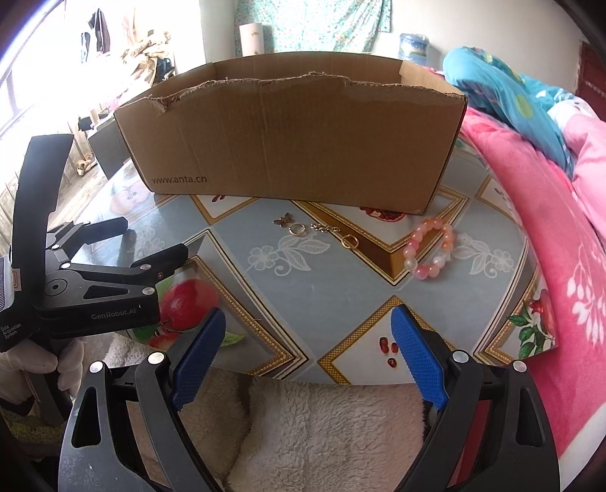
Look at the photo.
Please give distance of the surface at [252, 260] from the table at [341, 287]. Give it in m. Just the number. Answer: 0.07
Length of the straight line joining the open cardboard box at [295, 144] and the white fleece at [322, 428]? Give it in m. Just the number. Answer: 0.18
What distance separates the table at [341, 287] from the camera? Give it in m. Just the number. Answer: 0.15
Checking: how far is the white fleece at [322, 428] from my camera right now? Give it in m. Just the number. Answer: 0.10
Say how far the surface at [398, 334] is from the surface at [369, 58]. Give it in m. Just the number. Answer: 0.34
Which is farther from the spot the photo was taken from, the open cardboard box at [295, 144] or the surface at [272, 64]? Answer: surface at [272, 64]
